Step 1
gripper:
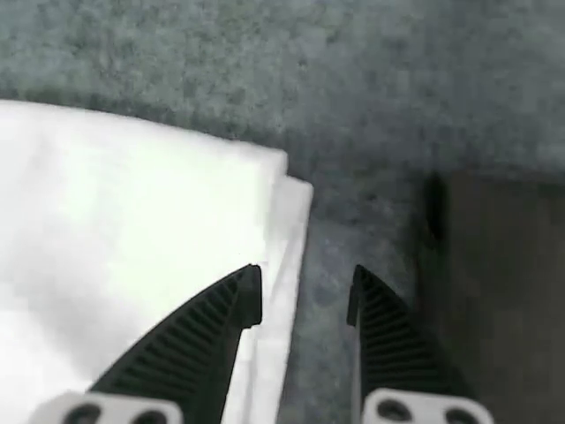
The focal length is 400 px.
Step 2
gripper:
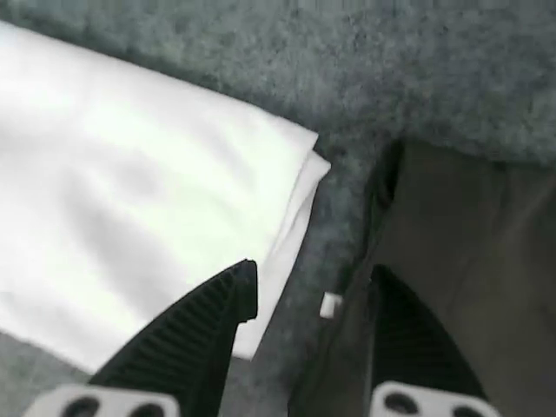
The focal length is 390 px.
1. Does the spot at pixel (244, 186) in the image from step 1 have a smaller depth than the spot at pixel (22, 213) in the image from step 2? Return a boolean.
true
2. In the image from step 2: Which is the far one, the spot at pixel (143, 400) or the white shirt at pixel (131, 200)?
the white shirt at pixel (131, 200)
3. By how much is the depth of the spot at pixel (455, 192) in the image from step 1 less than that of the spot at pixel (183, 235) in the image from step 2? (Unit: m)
0.040 m
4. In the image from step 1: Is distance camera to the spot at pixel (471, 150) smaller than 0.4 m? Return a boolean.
true
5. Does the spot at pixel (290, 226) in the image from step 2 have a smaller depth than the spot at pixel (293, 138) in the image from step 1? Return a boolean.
false
